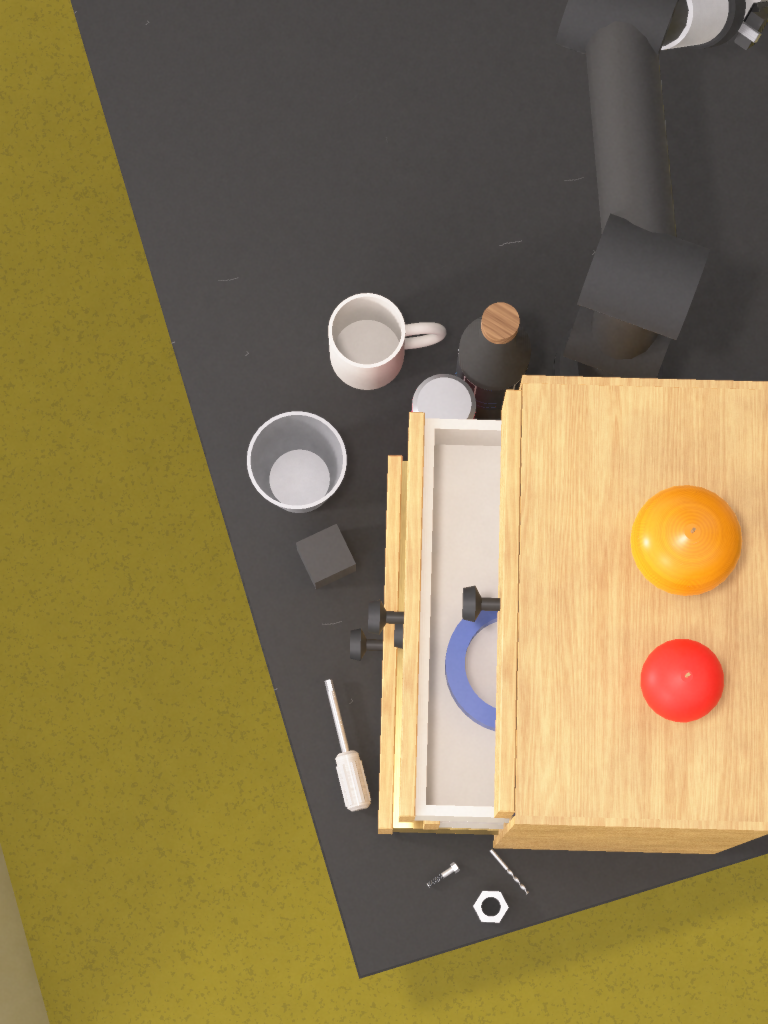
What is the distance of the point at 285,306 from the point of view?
2.27m

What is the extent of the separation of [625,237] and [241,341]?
0.50m

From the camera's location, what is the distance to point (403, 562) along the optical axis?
215.9cm

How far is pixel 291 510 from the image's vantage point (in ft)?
7.18

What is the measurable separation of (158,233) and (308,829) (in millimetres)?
880

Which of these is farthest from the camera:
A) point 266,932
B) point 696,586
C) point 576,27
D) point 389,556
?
point 266,932

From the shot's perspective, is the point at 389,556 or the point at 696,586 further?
the point at 389,556

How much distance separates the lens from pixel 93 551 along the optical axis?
296.3 cm

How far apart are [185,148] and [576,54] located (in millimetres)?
364

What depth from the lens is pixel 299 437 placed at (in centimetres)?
221.5

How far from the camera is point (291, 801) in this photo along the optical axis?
291.2 cm

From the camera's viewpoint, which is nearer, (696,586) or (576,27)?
(696,586)

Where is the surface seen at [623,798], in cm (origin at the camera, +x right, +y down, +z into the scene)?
(17.3, 20.7, 184.8)

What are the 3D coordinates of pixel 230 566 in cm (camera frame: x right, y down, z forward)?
(-17.8, 6.3, 296.0)

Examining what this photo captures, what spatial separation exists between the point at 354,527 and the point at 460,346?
0.688 ft

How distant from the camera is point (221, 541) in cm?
296.6

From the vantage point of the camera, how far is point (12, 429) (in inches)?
117.67
